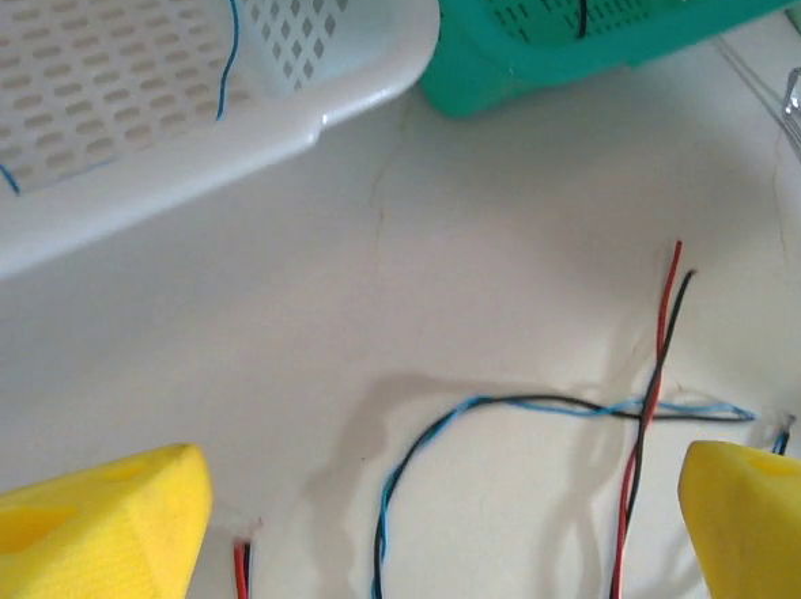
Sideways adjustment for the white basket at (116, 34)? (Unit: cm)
14.8 left
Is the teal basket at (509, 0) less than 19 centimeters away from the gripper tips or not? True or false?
false
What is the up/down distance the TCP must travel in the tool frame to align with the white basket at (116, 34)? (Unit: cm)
6.5 up
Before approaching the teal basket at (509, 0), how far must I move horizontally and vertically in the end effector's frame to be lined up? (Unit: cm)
4.0 right, then 8.1 up
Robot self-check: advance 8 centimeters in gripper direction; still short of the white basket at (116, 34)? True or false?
true
